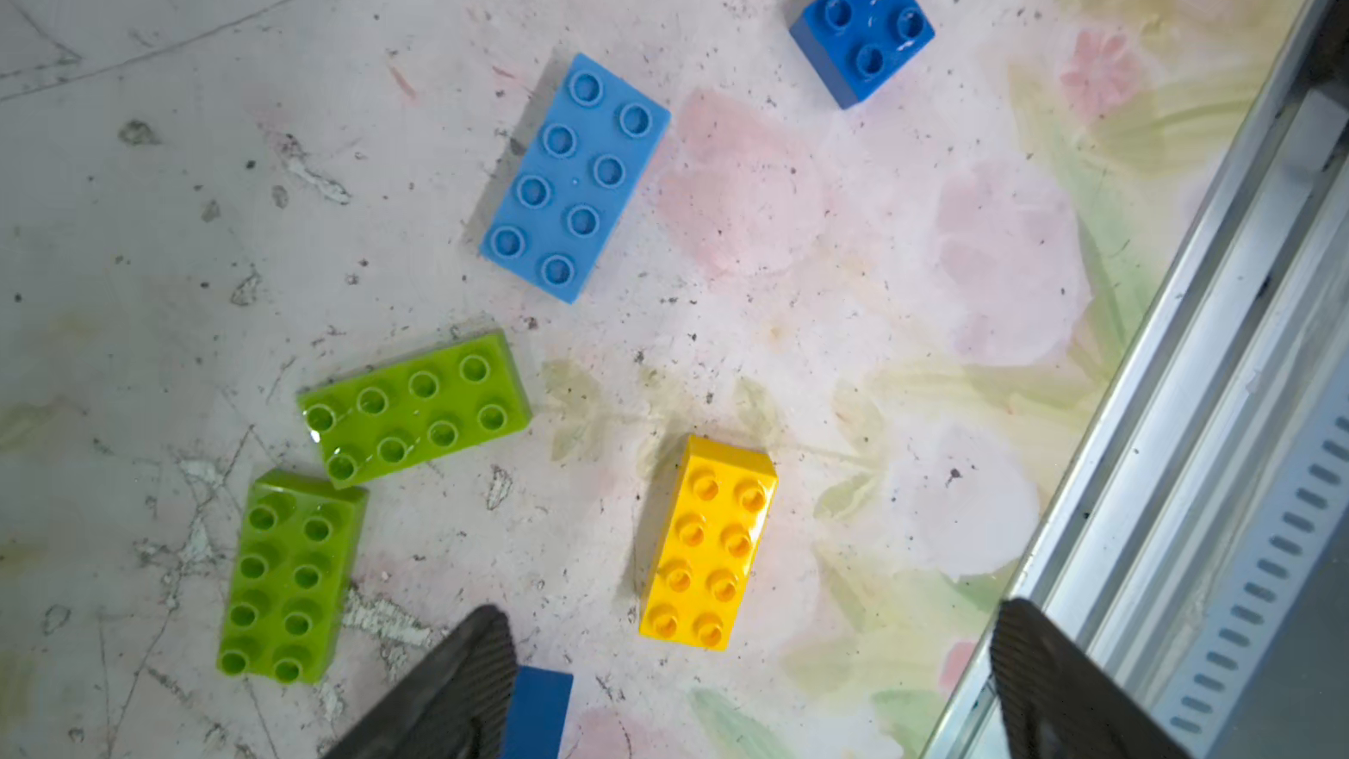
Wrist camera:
distance from camera to the green building block at column 302, row 525:
18.5cm.
the green building block at column 302, row 525 measured length:
6.4cm.
